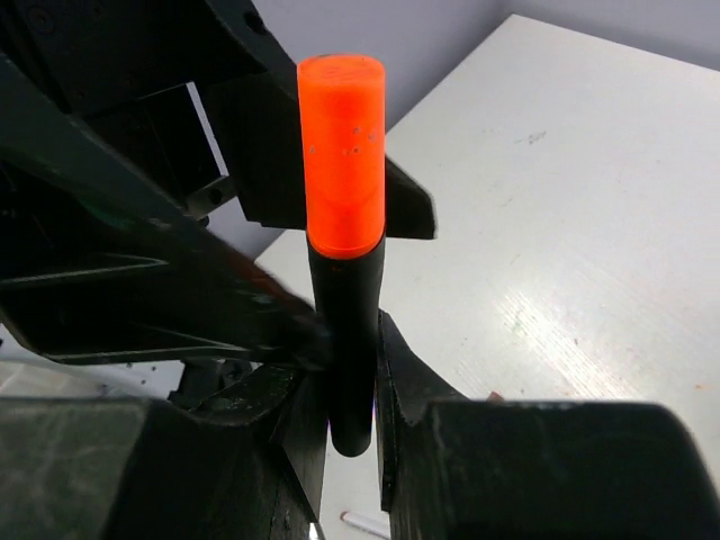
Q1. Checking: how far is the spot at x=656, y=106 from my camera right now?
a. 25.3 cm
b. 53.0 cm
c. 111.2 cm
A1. b

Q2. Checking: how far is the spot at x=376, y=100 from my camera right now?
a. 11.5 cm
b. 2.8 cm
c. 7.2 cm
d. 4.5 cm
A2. c

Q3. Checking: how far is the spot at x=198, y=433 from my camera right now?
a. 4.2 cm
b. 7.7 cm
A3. a

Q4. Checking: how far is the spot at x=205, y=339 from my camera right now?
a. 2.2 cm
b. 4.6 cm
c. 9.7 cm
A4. c

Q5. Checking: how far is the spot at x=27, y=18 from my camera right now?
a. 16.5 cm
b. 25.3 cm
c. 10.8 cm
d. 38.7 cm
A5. c

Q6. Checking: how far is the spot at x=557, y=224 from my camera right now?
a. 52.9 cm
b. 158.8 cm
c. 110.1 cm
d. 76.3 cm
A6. a

